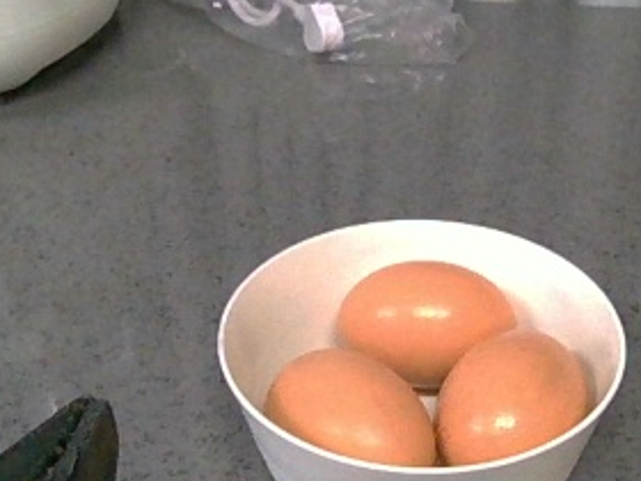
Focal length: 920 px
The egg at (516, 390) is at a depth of 24.8 cm.
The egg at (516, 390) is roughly 4.6 cm across.
